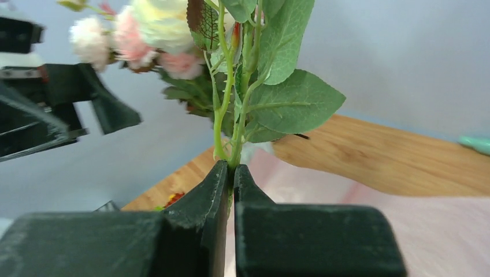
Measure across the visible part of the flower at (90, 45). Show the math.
True size ≈ 4.7 cm
Opposite edges: (74, 51), (108, 39)
Size in pixels = √((108 - 74)² + (51 - 39)²) = 36 px
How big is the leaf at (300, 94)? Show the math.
True size ≈ 3.1 cm
Opposite edges: (275, 130), (314, 75)
Size in pixels = √((314 - 275)² + (130 - 75)²) = 67 px
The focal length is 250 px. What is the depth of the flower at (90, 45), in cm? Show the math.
Distance = focal length × true size / size in pixels = 250 × 4.7 / 36 = 32.6 cm
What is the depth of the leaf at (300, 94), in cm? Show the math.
Distance = focal length × true size / size in pixels = 250 × 3.1 / 67 = 11.6 cm
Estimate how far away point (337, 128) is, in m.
0.75
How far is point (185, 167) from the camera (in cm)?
84.1
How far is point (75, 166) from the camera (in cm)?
72.6
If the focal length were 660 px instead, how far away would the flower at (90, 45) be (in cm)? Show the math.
Distance = focal length × true size / size in pixels = 660 × 4.7 / 36 = 86.2 cm
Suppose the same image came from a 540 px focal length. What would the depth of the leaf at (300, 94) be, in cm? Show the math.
Distance = focal length × true size / size in pixels = 540 × 3.1 / 67 = 25.0 cm
